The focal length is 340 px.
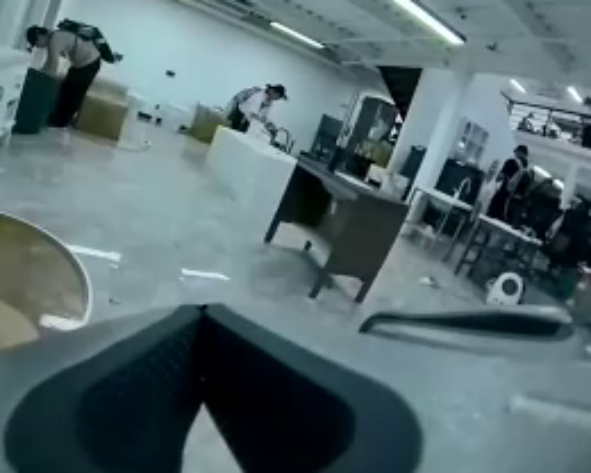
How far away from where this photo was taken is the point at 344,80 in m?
5.139

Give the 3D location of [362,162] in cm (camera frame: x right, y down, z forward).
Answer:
(105.6, -109.6, 536.6)

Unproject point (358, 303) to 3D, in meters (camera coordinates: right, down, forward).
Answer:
(0.426, 0.458, 2.499)

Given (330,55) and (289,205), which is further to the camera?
(330,55)

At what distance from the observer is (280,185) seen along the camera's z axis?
11.215 feet

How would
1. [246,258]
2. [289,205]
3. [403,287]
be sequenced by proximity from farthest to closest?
[403,287] → [289,205] → [246,258]

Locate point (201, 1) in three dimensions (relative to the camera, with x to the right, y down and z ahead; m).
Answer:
(-1.198, -3.305, 3.949)

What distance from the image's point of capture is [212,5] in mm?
4036

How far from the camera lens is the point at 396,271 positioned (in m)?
3.494

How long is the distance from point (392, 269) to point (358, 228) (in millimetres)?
1455

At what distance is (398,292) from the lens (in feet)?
9.830

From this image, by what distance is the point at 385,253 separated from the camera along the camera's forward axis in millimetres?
2380

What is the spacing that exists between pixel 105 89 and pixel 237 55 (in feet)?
6.747

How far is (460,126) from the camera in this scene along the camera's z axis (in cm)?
521.2

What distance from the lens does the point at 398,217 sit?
2277mm

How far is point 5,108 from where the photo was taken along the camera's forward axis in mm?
1634

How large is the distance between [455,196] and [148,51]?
4808mm

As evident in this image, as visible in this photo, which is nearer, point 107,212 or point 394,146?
point 107,212

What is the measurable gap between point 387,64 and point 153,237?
15.135 feet

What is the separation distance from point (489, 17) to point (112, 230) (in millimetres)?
4386

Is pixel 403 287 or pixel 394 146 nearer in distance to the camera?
pixel 403 287

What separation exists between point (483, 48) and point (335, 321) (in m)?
4.379

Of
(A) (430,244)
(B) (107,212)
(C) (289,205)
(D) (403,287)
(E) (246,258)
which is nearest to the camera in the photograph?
(B) (107,212)
